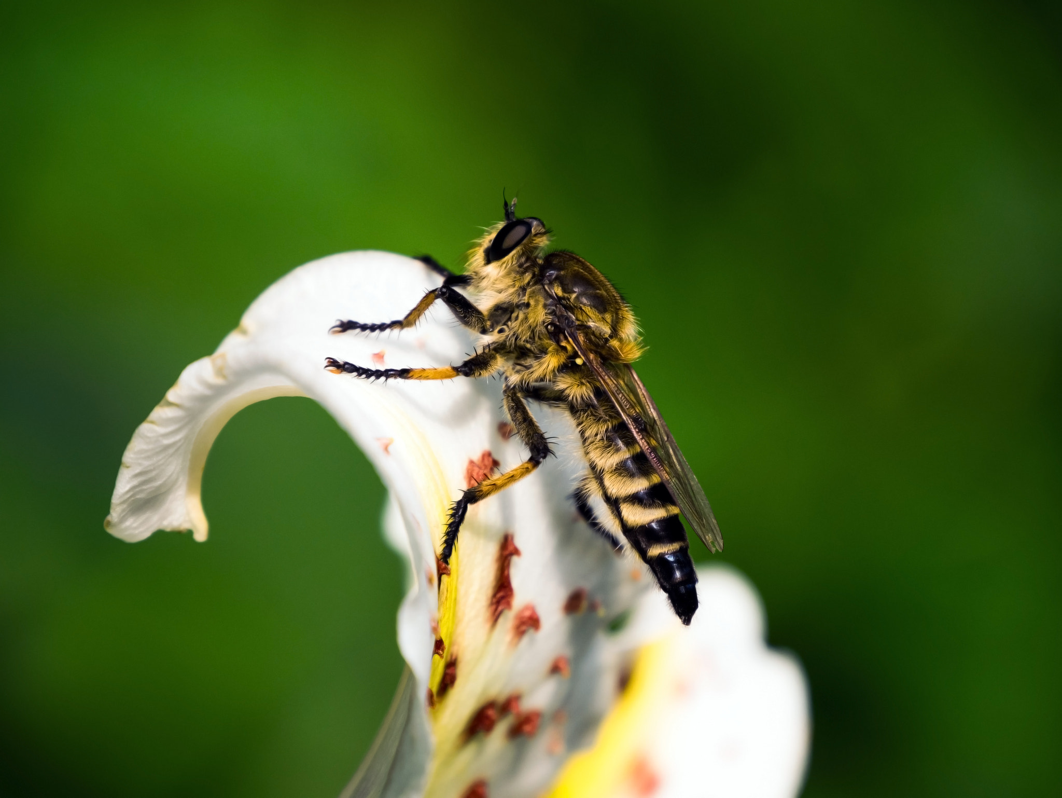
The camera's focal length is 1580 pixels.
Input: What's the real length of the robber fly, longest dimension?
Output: around 22mm
